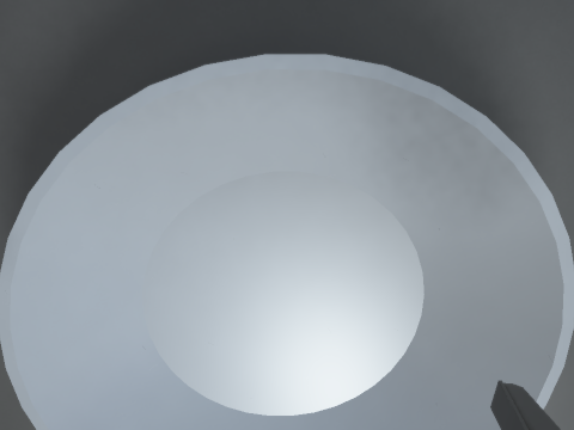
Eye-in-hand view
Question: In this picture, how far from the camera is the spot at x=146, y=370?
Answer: 0.163 m

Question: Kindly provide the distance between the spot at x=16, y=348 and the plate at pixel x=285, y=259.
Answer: 0.072 m

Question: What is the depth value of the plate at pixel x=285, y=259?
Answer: 0.155 m

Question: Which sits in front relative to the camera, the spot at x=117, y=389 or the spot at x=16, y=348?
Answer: the spot at x=16, y=348

